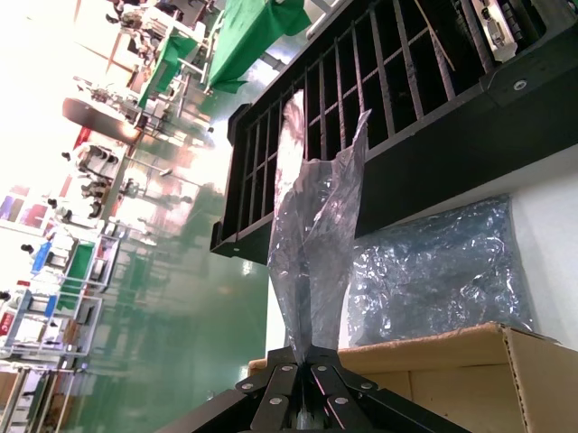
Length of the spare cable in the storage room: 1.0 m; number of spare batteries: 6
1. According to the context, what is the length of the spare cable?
1.0 m
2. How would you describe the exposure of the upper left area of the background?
Very bright and overexposed
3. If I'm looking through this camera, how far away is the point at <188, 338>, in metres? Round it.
around 3.2 metres
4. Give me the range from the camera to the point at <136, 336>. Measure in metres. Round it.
around 4.4 metres
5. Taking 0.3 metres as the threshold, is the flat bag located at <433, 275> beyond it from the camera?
yes
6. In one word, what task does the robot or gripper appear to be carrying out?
Packing
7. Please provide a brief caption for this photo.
Gripper holding a clear plastic bag above a cardboard box
